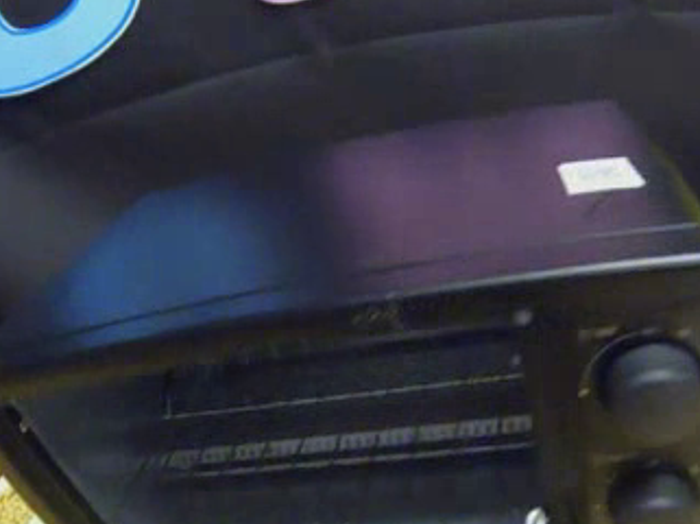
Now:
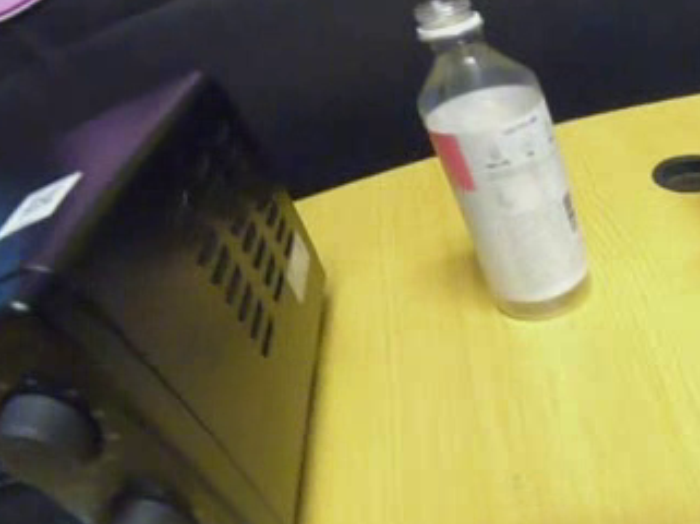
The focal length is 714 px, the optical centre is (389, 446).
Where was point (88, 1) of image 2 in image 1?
[377, 5]
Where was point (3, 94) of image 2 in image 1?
[268, 79]
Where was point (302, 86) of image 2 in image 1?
hidden
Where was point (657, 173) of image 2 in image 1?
out of view
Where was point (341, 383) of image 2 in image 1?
hidden
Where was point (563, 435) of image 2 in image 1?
out of view
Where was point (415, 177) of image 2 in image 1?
hidden
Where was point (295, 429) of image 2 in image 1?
out of view
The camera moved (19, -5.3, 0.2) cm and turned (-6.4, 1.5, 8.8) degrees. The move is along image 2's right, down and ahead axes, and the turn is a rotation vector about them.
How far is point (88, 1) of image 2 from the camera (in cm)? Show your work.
In image 1: (377, 5)
Lens distortion: too large to triangulate
Depth ≈ 51.2 cm
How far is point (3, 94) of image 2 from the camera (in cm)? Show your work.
In image 1: (268, 79)
Lens distortion: too large to triangulate
Depth ≈ 57.0 cm
